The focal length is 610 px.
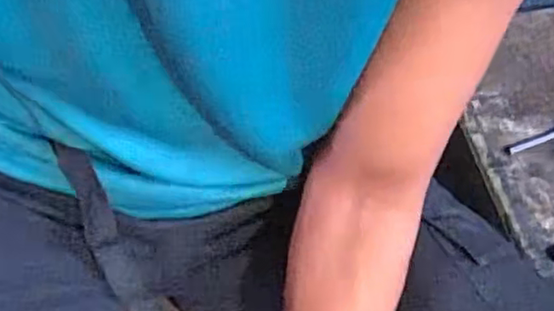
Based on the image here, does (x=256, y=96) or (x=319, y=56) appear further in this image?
(x=256, y=96)

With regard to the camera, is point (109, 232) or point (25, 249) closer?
point (109, 232)

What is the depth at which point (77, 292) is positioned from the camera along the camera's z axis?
49.7cm

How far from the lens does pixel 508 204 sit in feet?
1.980

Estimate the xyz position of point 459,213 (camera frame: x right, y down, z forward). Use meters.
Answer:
(0.138, 0.044, 0.455)

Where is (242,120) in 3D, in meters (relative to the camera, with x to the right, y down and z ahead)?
(-0.020, -0.022, 0.375)

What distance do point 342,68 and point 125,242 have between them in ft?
0.748

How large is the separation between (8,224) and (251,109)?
0.245 m

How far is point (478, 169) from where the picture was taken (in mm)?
634

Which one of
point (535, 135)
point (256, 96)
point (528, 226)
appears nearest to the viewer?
point (256, 96)

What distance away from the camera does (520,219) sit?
591mm

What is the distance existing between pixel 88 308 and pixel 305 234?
0.195 metres

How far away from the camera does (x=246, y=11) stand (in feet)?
0.952

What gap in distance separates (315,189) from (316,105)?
7.5cm

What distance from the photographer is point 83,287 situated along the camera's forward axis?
497mm

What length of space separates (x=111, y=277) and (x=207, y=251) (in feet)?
0.233

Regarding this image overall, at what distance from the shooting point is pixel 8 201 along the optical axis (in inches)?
19.36

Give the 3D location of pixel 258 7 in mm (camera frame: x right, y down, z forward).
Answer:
(-9, -70, 286)

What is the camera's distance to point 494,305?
1.319 ft

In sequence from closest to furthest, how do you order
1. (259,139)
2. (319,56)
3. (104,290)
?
(319,56)
(259,139)
(104,290)

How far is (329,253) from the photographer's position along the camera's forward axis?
40.2cm

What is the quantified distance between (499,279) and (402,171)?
11.5 cm
